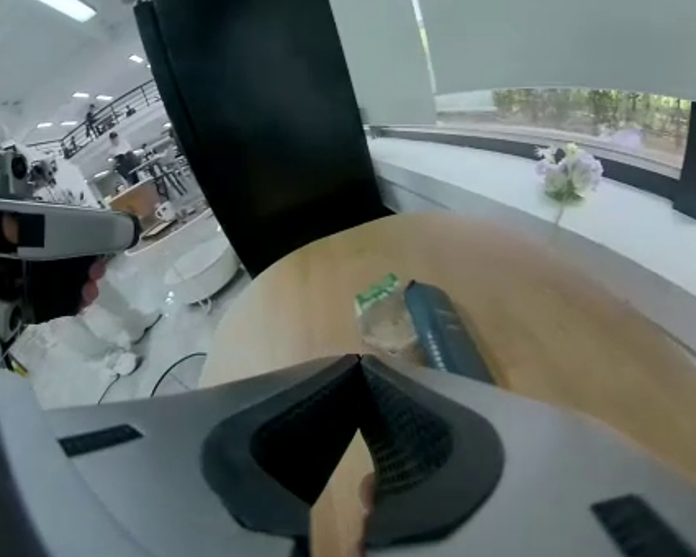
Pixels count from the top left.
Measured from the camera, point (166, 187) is 339 centimeters away.
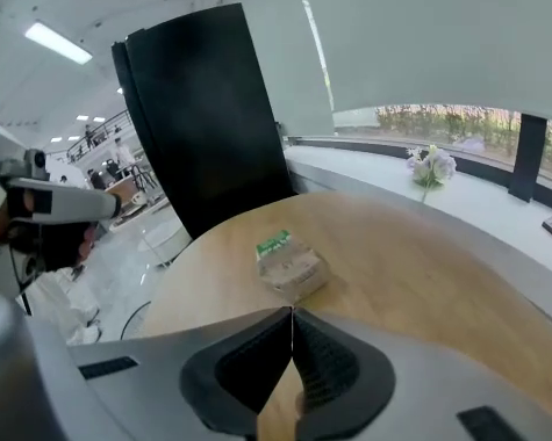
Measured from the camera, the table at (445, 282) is 14 centimeters away.
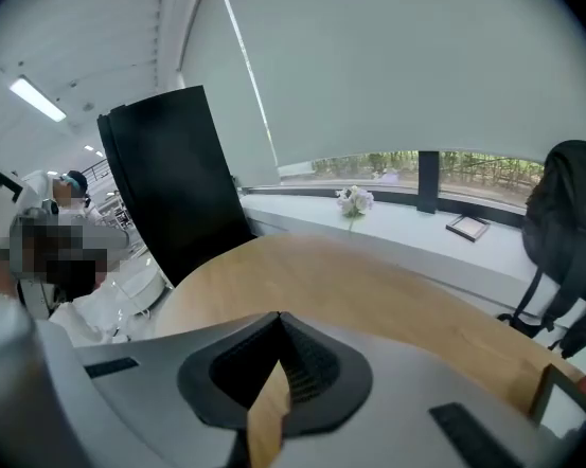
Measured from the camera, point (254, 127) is 98 centimeters away.
